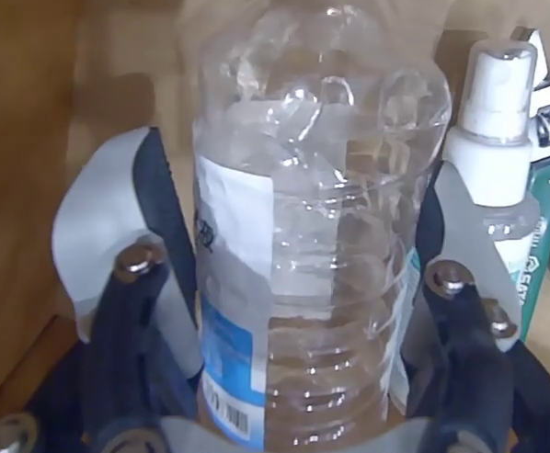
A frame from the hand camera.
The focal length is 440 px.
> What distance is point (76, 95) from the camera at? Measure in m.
0.158
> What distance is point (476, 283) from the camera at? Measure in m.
0.094
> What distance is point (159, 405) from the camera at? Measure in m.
0.080
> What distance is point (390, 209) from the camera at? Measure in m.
0.102
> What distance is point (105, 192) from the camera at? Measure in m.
0.107
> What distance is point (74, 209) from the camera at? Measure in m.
0.105
